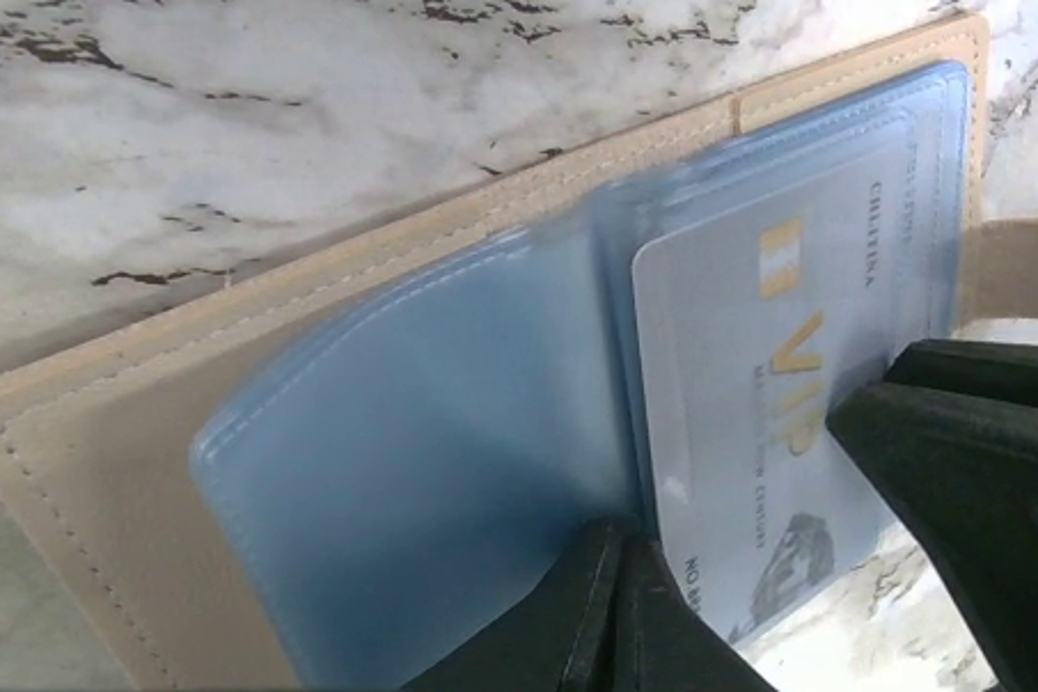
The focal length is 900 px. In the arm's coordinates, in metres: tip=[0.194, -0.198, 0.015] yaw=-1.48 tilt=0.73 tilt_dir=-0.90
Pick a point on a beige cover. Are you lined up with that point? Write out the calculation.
Beige cover: pixel (79, 436)
Where the gripper would land if it went straight down: (594, 538)
Gap right in the picture ≈ -0.066 m
Gap up in the picture ≈ 0.043 m
Picture right, in the arm's axes = (cos(yaw), sin(yaw)) = (cos(-1.48), sin(-1.48)) = (0.091, -0.996)
Picture up, in the arm's axes = (-sin(yaw), cos(yaw)) = (0.996, 0.091)
Move = gap right × picture right + gap up × picture up = -0.066 × (0.091, -0.996) + 0.043 × (0.996, 0.091) = (0.037, 0.070) m
New position = tip + move = (0.194, -0.198) + (0.037, 0.070) = (0.231, -0.128) m
Distance to move = √(0.037² + 0.070²) = 0.079 m
Lined up (within 0.02 m)? 0.079 ≥ 0.02, so no
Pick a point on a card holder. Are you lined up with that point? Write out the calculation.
Card holder: pixel (399, 475)
Where the gripper would land if it went straight down: (594, 538)
Gap right in the picture ≈ -0.034 m
Gap up in the picture ≈ 0.029 m
Picture right, in the arm's axes = (cos(yaw), sin(yaw)) = (cos(-1.48), sin(-1.48)) = (0.091, -0.996)
Picture up, in the arm's axes = (-sin(yaw), cos(yaw)) = (0.996, 0.091)
Move = gap right × picture right + gap up × picture up = -0.034 × (0.091, -0.996) + 0.029 × (0.996, 0.091) = (0.026, 0.037) m
New position = tip + move = (0.194, -0.198) + (0.026, 0.037) = (0.220, -0.161) m
Distance to move = √(0.026² + 0.037²) = 0.045 m
Lined up (within 0.02 m)? 0.045 ≥ 0.02, so no
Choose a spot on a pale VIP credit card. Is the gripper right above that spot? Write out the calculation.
Pale VIP credit card: pixel (780, 303)
Where the gripper would land if it went straight down: (594, 538)
Gap right in the picture ≈ 0.031 m
Gap up in the picture ≈ 0.038 m
Picture right, in the arm's axes = (cos(yaw), sin(yaw)) = (cos(-1.48), sin(-1.48)) = (0.091, -0.996)
Picture up, in the arm's axes = (-sin(yaw), cos(yaw)) = (0.996, 0.091)
Move = gap right × picture right + gap up × picture up = 0.031 × (0.091, -0.996) + 0.038 × (0.996, 0.091) = (0.041, -0.027) m
New position = tip + move = (0.194, -0.198) + (0.041, -0.027) = (0.235, -0.225) m
Distance to move = √(0.041² + (-0.027)²) = 0.049 m
Lined up (within 0.02 m)? 0.049 ≥ 0.02, so no
